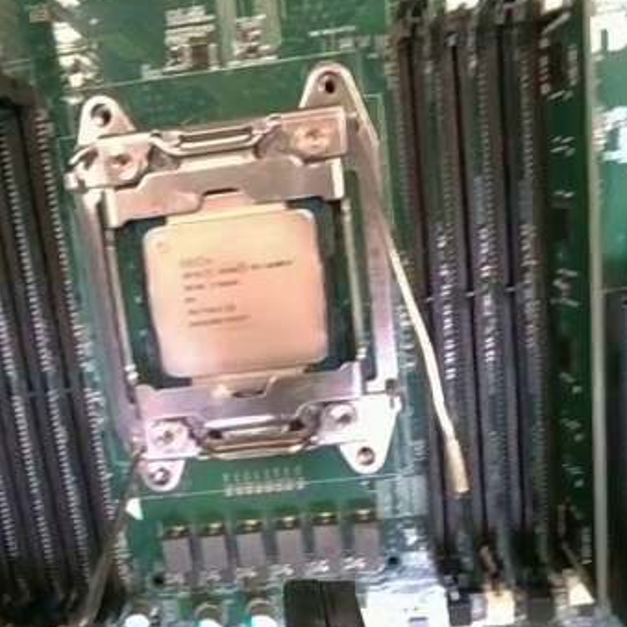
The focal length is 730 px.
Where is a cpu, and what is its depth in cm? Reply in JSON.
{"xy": [232, 285], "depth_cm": 17.9}
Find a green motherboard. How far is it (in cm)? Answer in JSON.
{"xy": [228, 0], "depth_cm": 17.1}
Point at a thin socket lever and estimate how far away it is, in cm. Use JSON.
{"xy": [426, 356], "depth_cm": 18.7}
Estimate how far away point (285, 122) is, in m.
0.17
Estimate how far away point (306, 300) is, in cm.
17.9
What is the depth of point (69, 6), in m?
0.17
